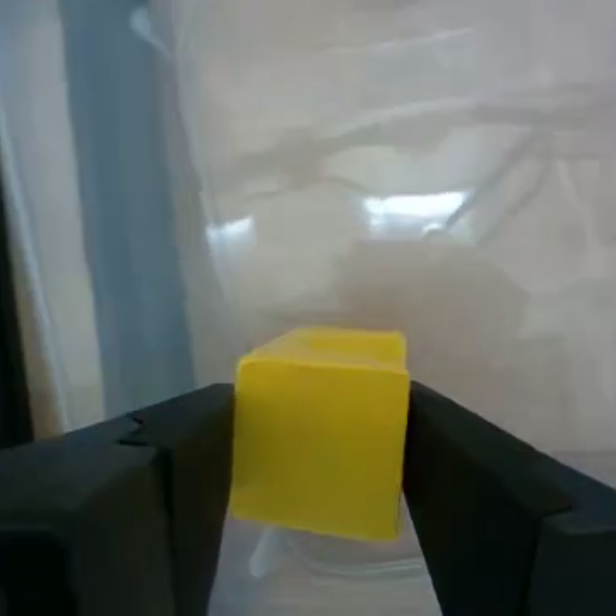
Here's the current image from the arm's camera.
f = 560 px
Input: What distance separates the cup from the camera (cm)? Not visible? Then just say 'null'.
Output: null
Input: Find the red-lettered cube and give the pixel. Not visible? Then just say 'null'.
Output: null
